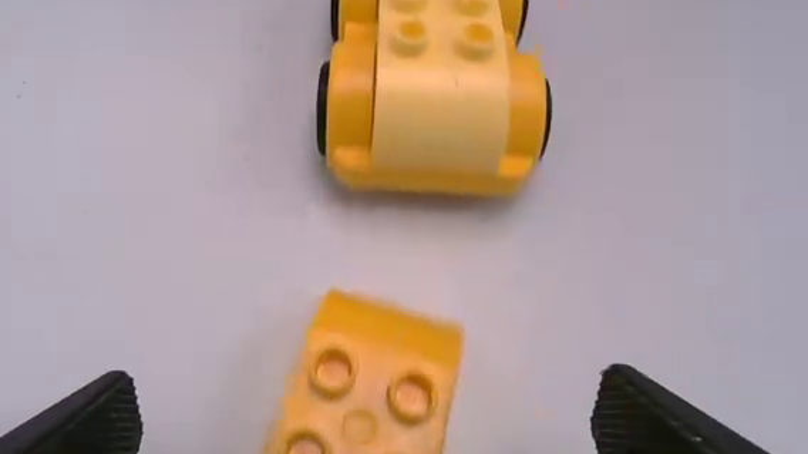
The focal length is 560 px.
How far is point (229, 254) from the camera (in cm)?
14.8
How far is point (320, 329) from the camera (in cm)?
11.5
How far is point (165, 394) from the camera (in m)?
0.128
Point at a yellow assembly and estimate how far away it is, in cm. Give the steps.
Pixel: (433, 106)
Endpoints: (335, 46), (536, 57)
Span in the image = sqrt((536 - 335)^2 + (57 - 46)^2) = 201 px
Physical span ≈ 5.3 cm
Distance from the camera = focal length * physical span / span in the image = 560 * 5.3 / 201 = 14.8 cm
